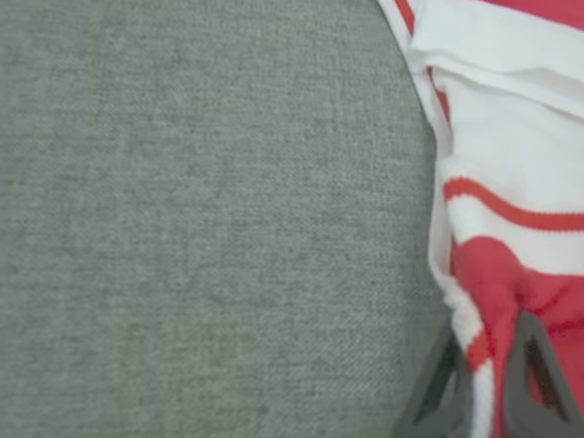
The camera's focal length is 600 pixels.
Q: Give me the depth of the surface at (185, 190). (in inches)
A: Around 5.5 inches.
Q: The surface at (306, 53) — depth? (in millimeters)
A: Around 169 millimeters.
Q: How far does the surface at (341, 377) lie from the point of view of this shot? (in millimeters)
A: Around 112 millimeters.
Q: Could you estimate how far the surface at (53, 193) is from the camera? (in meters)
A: Around 0.139 meters.
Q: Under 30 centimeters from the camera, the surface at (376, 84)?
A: Yes.
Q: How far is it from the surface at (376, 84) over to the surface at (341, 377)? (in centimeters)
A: Around 8.3 centimeters.
